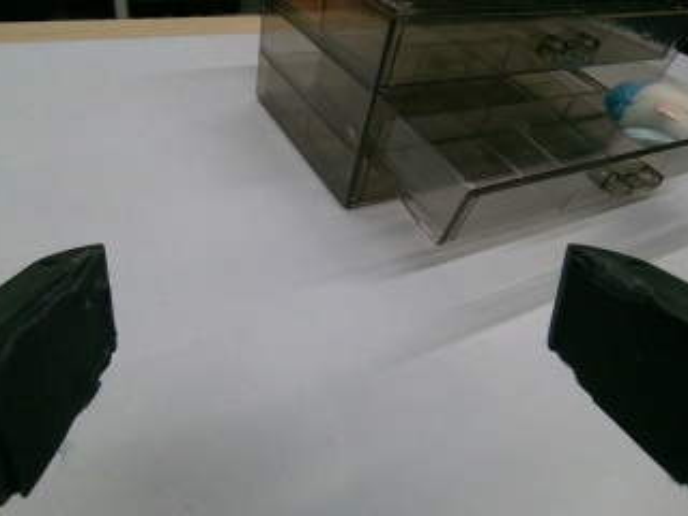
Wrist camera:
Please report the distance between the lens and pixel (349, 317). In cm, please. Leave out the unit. 21.1
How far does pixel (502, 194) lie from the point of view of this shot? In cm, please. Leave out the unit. 19.5
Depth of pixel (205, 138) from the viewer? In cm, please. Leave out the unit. 28.8
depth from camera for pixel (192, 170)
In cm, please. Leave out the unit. 26.2
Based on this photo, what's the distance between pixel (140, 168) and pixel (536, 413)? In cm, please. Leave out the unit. 23.1
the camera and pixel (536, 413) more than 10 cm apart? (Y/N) Y
